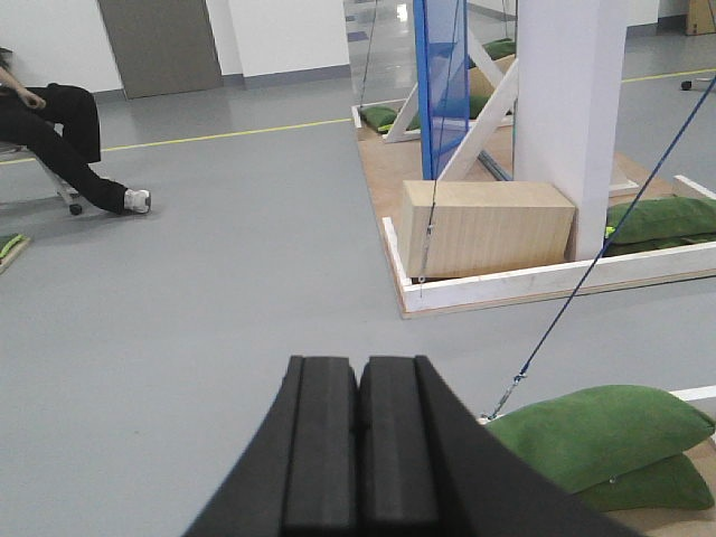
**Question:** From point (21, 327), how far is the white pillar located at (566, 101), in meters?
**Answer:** 1.90m

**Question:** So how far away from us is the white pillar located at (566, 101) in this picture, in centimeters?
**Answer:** 163cm

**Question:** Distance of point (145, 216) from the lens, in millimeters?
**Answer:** 2664mm

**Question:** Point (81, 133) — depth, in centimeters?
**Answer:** 286cm

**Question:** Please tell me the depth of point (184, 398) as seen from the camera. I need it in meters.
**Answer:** 1.47m

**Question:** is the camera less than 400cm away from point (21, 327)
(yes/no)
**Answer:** yes

